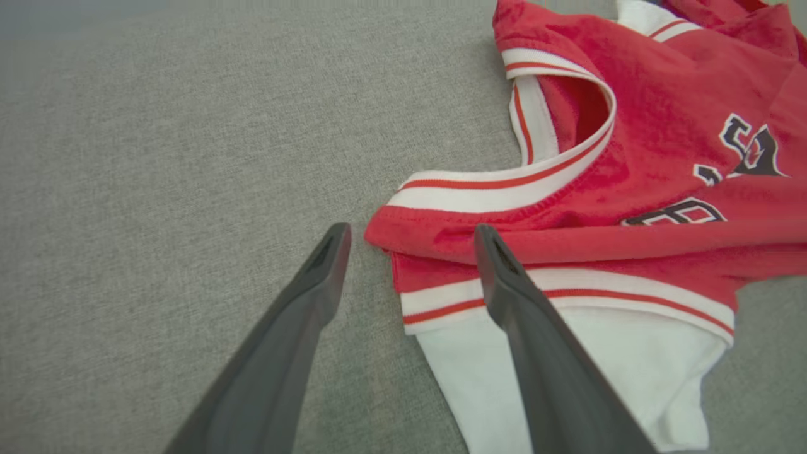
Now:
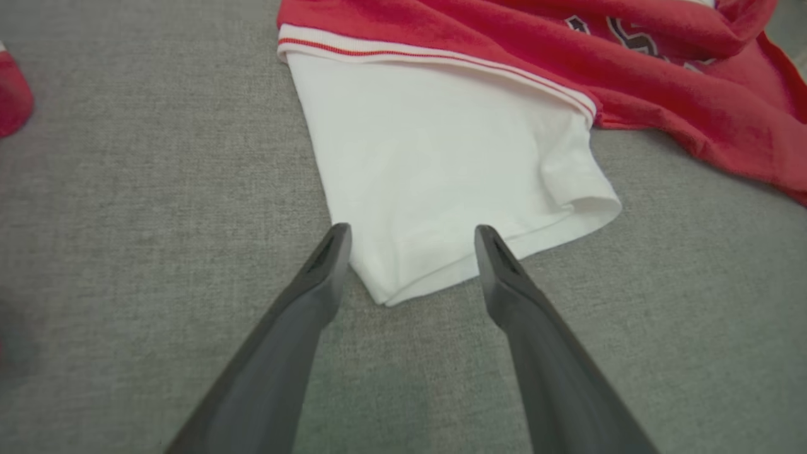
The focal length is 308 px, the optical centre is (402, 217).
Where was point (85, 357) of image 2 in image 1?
out of view
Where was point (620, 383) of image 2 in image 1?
out of view
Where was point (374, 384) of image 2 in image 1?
out of view
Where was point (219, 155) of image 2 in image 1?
[159, 428]
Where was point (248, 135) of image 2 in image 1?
[181, 394]
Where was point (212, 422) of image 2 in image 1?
on the gripper
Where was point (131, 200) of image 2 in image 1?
out of view
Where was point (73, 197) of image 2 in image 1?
out of view
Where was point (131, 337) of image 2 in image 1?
out of view
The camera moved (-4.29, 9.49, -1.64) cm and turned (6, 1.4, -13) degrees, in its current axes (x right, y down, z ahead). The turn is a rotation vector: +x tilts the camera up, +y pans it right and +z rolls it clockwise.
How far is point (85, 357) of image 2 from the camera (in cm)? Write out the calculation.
Match in image 1: out of view, so can't triangulate
Depth ≈ 8.6 cm
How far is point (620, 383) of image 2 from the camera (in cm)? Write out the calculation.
Match in image 1: out of view, so can't triangulate
Depth ≈ 11.9 cm
